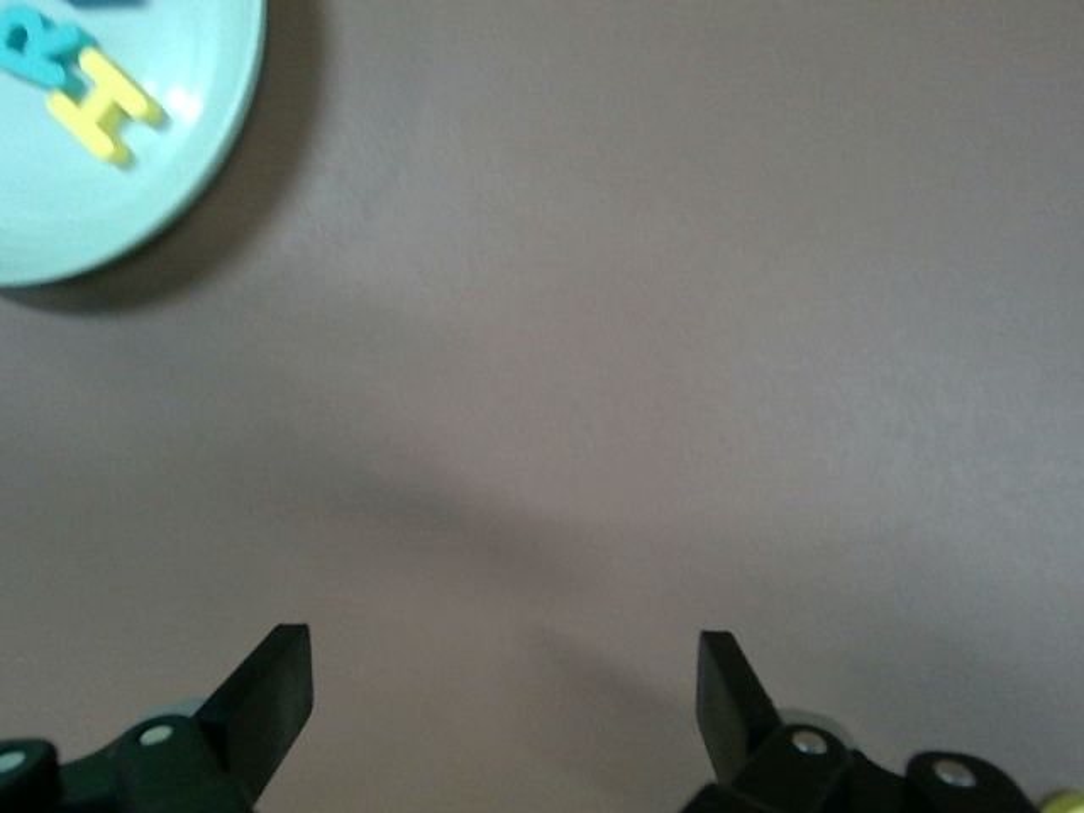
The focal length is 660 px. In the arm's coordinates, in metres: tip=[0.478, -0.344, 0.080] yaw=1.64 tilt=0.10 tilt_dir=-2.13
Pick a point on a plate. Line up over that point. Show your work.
Plate: at (77, 210)
Spot straight below the gripper: (538, 568)
Offset right in the image ≈ -0.174 m
Offset up in the image ≈ 0.141 m
Image right, in the arm's axes = (cos(yaw), sin(yaw)) = (cos(1.64), sin(1.64)) = (-0.069, 0.998)
Image up, in the arm's axes = (-sin(yaw), cos(yaw)) = (-0.998, -0.069)
Move = offset right · image right + offset up · image up = -0.174 · (-0.069, 0.998) + 0.141 · (-0.998, -0.069) = (-0.129, -0.183) m
Goal = tip + move = (0.478, -0.344) + (-0.129, -0.183) = (0.349, -0.527) m
Distance to move = √((-0.129)² + (-0.183)²) = 0.224 m
Lined up already (within 0.02 m)? 0.224 ≥ 0.02, so no
